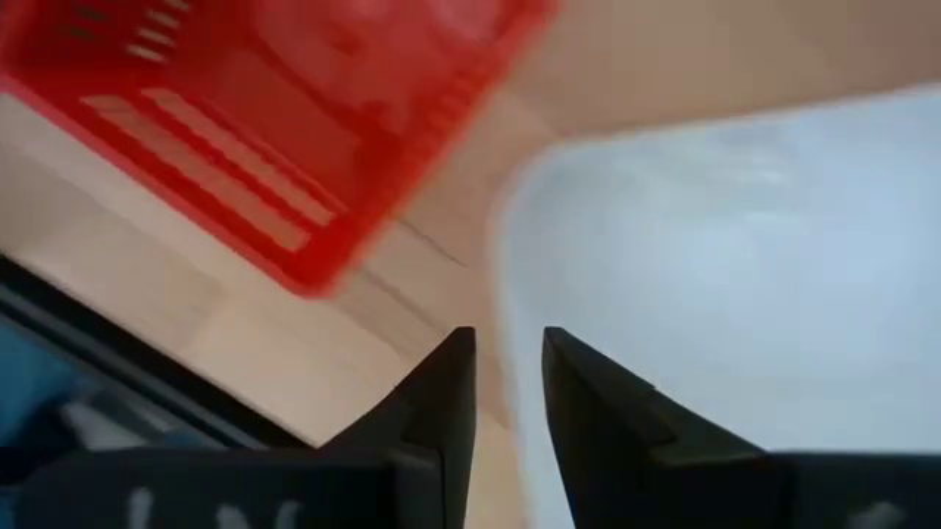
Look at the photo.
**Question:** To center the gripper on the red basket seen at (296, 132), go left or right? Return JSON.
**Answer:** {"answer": "left"}

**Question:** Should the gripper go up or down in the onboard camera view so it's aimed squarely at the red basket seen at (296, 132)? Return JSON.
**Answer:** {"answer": "up"}

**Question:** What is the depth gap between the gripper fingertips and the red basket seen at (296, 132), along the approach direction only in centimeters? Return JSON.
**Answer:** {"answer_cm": 9.7}

